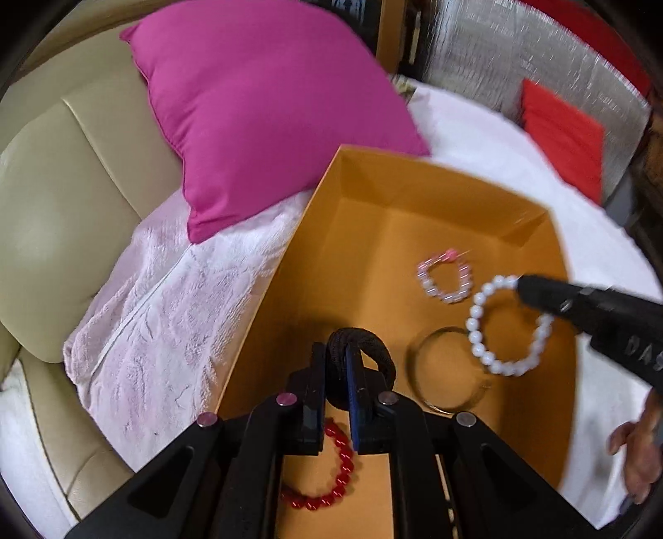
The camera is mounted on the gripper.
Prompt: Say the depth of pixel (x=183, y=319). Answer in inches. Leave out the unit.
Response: 7.1

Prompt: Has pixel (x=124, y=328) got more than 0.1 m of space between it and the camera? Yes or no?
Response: Yes.

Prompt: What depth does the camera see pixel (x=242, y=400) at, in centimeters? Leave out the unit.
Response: 11.6

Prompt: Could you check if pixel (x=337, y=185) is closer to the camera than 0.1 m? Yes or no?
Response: No.

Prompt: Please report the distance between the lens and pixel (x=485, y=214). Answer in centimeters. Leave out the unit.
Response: 19.5

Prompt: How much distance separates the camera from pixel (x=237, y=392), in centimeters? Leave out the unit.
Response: 11.0

